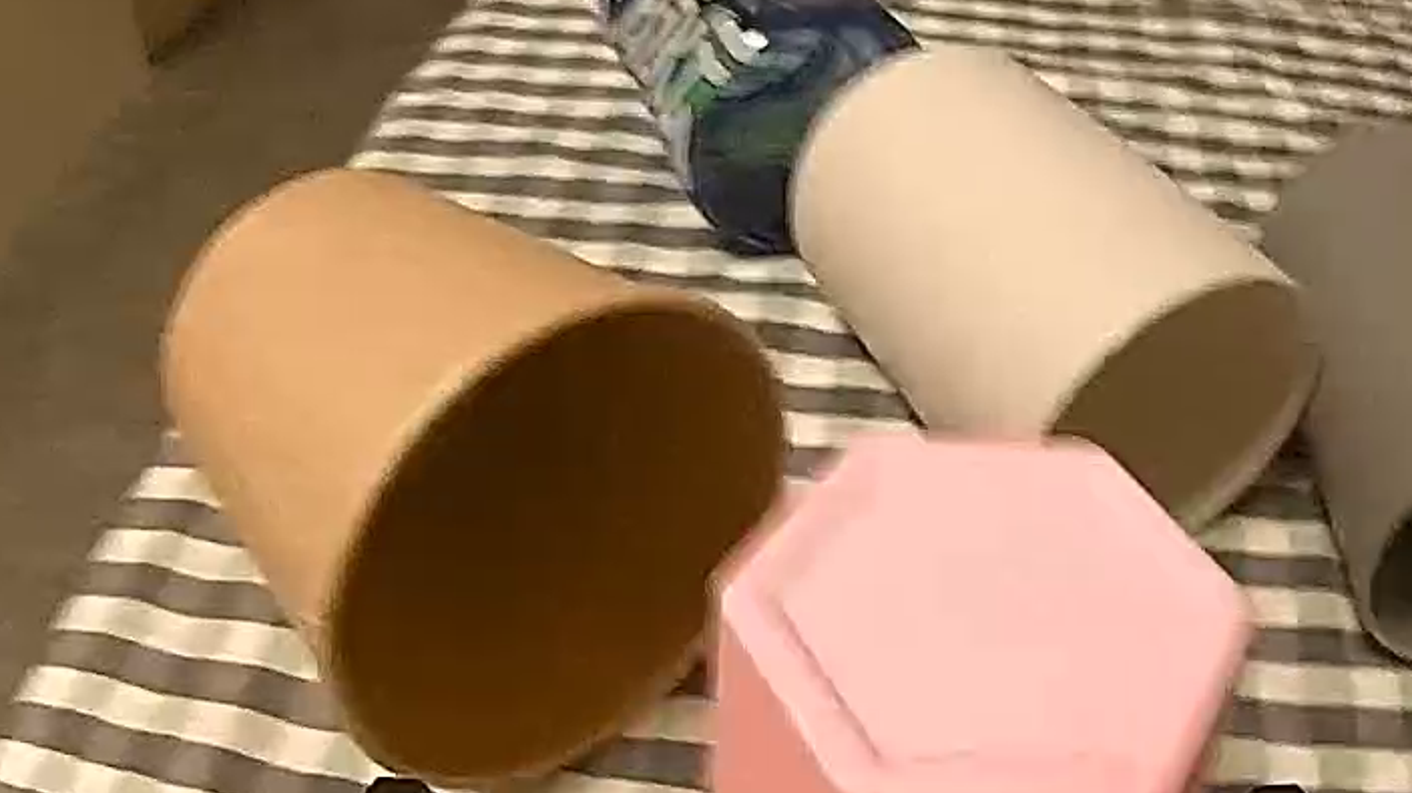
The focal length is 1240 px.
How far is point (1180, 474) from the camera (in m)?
0.239
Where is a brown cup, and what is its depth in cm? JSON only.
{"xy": [495, 466], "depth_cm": 24.2}
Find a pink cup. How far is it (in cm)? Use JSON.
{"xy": [975, 665], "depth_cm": 11.0}
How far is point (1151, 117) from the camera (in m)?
0.363
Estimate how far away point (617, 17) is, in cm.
32.1
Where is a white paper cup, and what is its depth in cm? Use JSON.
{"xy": [1019, 268], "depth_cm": 21.0}
